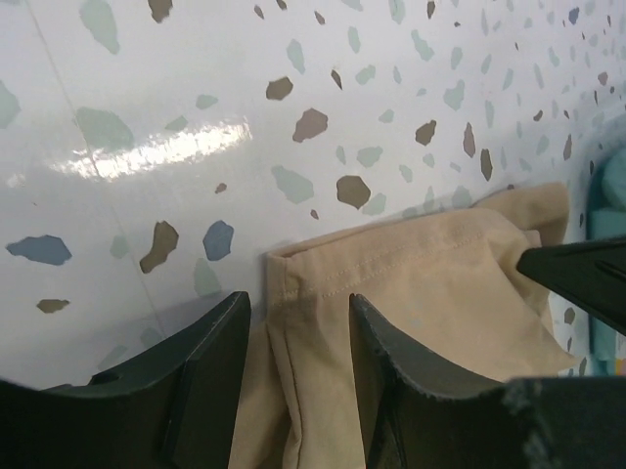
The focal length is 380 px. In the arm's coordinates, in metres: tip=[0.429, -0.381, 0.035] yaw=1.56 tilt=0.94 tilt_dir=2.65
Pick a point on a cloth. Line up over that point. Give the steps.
Cloth: pixel (440, 274)
Going straight down, the gripper lands at: (283, 295)
Offset right in the picture: about 0.079 m
Offset up in the picture: about 0.005 m
Picture right, in the arm's axes = (cos(yaw), sin(yaw)) = (cos(1.56), sin(1.56)) = (0.011, 1.000)
Picture up, in the arm's axes = (-sin(yaw), cos(yaw)) = (-1.000, 0.011)
Move = offset right * picture right + offset up * picture up = 0.079 * (0.011, 1.000) + 0.005 * (-1.000, 0.011) = (-0.004, 0.079) m
New position = tip + move = (0.429, -0.381) + (-0.004, 0.079) = (0.425, -0.302) m
Length of the move = sqrt((-0.004)^2 + 0.079^2) = 0.079 m
Lined up before moving (within 0.02 m)? 0.079 >= 0.02, so no
